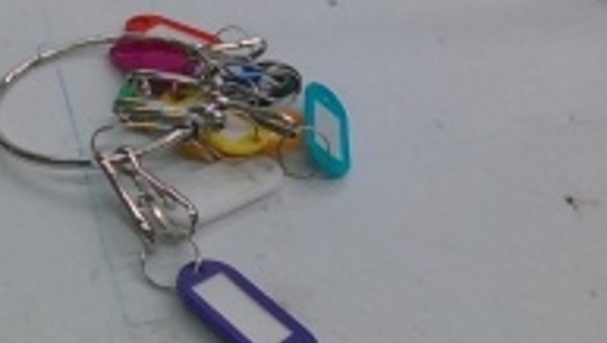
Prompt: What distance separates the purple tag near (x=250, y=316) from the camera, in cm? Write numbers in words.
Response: Twenty centimetres.

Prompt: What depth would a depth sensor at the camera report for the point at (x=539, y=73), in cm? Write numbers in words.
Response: Thirty-four centimetres.

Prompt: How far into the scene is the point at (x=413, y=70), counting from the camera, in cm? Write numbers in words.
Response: Thirty-two centimetres.

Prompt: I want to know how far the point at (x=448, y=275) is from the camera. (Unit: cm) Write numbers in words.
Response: Twenty-three centimetres.

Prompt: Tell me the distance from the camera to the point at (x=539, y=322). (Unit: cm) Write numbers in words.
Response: Twenty-two centimetres.

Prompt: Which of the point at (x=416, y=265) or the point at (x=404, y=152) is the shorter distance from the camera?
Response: The point at (x=416, y=265).

